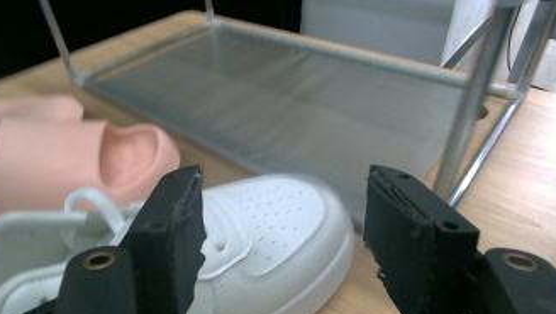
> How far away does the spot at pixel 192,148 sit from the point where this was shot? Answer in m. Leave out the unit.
0.365
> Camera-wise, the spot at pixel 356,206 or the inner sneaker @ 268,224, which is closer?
inner sneaker @ 268,224
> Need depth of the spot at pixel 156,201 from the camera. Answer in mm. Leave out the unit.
80
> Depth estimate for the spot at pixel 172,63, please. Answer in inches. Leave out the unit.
20.6
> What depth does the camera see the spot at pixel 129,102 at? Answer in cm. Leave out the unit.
44.0
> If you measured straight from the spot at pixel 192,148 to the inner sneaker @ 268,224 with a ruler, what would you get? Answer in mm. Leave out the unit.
185
